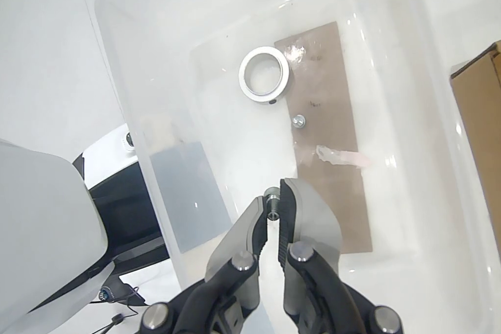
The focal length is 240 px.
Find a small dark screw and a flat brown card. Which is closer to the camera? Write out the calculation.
Small dark screw: pixel (273, 203), depth ≈ 12.8 cm
Flat brown card: pixel (332, 94), depth ≈ 21.9 cm
Depths: 12.8 < 21.9
Closer to the camera: small dark screw
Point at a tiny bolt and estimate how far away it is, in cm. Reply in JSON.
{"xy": [298, 120], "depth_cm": 22.1}
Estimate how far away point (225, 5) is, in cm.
22.6
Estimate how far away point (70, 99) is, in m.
1.161
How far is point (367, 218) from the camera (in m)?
0.228
